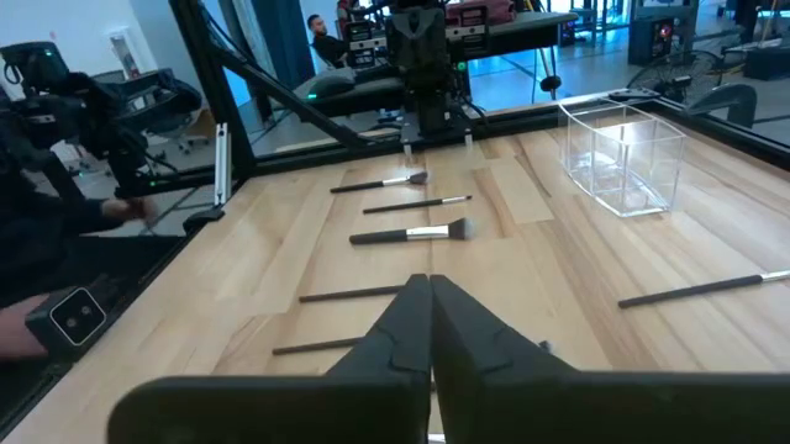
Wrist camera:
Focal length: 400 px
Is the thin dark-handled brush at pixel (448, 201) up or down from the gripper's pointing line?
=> down
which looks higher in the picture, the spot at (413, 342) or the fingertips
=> the fingertips
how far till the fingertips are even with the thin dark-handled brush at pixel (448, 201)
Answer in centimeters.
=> roughly 39.5 centimeters
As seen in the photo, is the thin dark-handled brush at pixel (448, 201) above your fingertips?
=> yes
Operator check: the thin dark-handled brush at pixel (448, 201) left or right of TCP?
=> right
